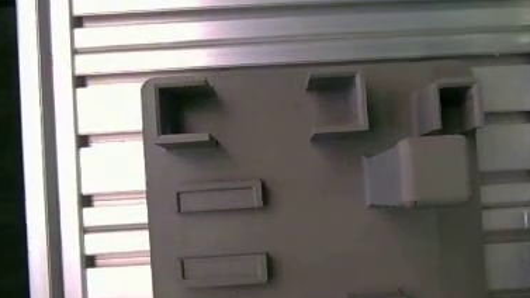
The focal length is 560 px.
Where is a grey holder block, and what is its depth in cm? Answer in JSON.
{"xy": [423, 170], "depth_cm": 22.5}
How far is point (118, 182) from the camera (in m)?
0.366
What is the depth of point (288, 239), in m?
0.360
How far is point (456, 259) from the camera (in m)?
0.364
